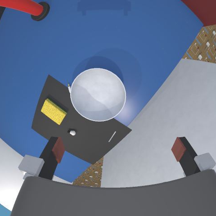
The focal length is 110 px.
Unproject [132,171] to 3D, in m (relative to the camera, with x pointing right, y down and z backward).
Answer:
(0.173, 0.470, -0.708)

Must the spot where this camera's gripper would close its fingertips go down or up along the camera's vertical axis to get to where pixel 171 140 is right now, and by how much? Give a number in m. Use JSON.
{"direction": "down", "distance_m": 0.157}

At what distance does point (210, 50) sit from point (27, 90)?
2042 millimetres

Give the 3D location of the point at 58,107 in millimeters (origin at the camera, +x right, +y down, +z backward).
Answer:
(-220, -3, -455)

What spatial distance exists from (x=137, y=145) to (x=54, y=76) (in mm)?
773

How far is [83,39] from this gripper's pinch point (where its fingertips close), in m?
0.389

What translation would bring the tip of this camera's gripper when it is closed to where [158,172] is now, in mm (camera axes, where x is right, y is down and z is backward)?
(268, 333, -412)

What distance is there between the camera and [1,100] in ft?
1.567

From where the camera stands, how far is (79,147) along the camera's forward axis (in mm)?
571

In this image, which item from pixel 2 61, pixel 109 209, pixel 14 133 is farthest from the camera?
pixel 14 133

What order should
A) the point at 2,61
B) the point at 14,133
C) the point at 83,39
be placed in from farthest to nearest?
1. the point at 14,133
2. the point at 2,61
3. the point at 83,39

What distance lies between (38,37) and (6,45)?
0.243m

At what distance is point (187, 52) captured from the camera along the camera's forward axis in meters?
1.011

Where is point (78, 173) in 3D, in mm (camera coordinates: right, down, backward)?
(-225, 487, -706)

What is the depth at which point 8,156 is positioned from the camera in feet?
1.997

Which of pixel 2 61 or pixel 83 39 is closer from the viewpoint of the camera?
pixel 83 39

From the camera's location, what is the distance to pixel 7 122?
0.550m

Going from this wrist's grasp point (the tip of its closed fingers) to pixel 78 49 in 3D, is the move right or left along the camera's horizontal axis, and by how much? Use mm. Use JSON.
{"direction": "left", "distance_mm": 124}

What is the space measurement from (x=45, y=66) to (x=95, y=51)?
221 millimetres

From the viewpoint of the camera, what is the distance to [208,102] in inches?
16.60

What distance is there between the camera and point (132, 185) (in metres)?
0.612

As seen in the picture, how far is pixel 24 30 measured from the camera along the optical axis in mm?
312

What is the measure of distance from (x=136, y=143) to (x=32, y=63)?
0.903 meters

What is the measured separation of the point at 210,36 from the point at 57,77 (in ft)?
6.289

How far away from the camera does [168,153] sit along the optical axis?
1.707ft
